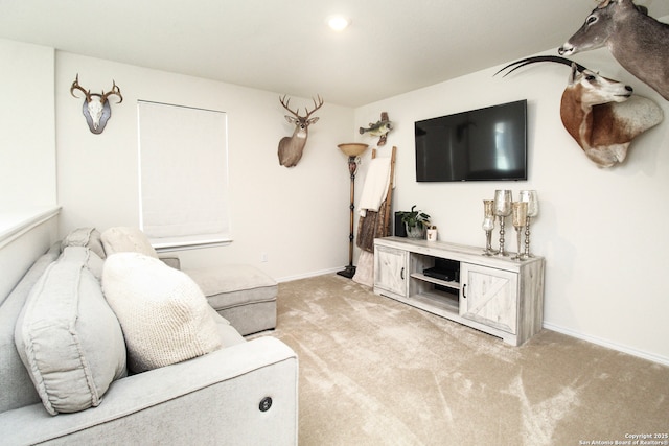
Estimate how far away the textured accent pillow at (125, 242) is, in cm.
235.5
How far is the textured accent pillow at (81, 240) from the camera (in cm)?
235.9
